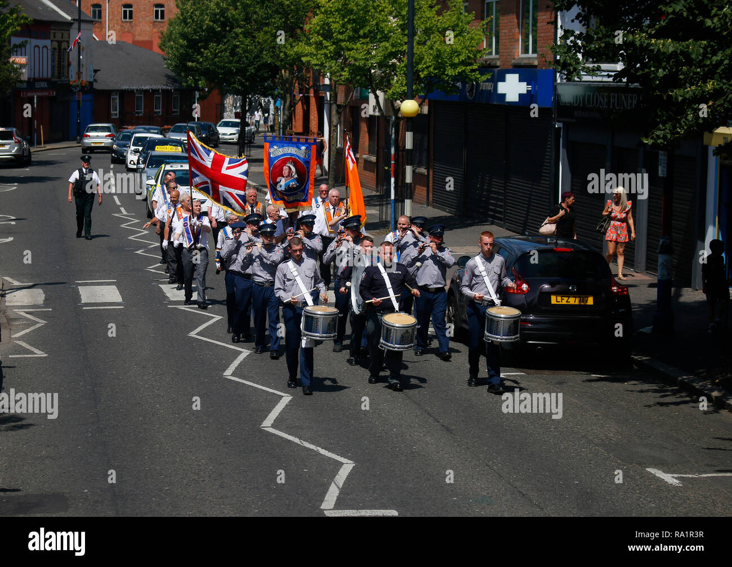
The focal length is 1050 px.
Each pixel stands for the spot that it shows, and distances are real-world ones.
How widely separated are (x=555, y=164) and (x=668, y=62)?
43.2 feet

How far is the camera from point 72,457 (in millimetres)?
10031

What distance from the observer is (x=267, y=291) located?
1476 cm

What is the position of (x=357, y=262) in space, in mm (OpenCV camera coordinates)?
(-108, -276, 13914)

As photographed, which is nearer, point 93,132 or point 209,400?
point 209,400

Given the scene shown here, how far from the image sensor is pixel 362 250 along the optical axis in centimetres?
1364

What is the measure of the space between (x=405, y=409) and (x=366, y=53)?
16.3 meters

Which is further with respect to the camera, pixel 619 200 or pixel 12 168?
pixel 12 168

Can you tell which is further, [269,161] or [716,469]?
[269,161]

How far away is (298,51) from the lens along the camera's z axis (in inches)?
1252

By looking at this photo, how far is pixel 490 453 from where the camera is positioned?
1025cm

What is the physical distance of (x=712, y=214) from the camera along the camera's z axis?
19344 mm

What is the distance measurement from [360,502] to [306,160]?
12.8 m

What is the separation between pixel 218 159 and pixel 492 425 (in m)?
10.3

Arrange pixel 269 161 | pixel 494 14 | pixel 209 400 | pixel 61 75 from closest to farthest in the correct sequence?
pixel 209 400
pixel 269 161
pixel 494 14
pixel 61 75

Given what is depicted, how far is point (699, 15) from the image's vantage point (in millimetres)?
12148

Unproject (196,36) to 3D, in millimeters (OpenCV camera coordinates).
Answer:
(-8809, -12827, 54406)

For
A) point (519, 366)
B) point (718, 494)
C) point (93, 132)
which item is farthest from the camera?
point (93, 132)

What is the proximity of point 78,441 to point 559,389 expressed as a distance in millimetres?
5924

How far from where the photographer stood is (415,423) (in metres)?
11.3

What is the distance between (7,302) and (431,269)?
8.32 meters

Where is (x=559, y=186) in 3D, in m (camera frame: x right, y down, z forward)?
(4.68, -2.34, 25.36)

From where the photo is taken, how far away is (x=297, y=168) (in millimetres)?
20484
